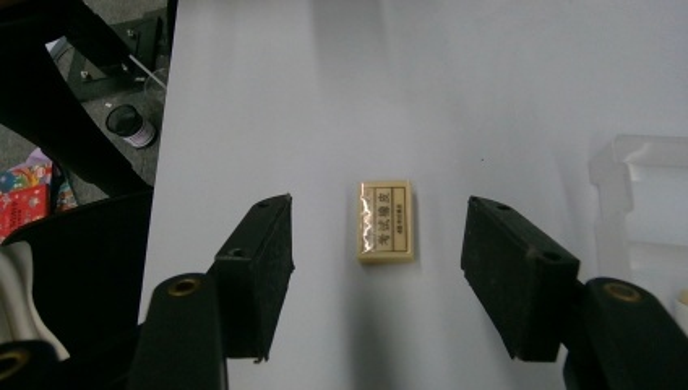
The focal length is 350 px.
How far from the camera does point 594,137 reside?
0.505ft

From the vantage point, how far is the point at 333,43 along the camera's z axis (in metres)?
0.196

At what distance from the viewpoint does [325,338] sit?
142mm

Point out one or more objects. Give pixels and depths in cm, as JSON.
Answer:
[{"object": "tape roll", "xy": [127, 125], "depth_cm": 99.7}, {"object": "small beige eraser", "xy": [387, 221], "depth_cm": 14.2}]

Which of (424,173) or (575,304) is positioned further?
(424,173)

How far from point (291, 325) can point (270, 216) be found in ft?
0.252

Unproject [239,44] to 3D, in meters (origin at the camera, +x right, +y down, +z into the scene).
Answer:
(-0.061, -0.089, 0.207)

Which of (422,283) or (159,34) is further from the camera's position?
(159,34)

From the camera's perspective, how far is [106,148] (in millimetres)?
409

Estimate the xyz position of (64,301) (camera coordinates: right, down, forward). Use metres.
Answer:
(-0.240, 0.091, 0.301)

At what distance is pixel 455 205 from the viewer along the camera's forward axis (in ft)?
0.502

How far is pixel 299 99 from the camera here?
0.186 metres

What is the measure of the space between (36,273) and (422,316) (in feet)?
1.176

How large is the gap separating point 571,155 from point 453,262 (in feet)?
0.234

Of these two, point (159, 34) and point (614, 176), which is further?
point (159, 34)

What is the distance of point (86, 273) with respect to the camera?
0.315m

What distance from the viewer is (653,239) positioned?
0.136 meters

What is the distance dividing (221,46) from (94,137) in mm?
273
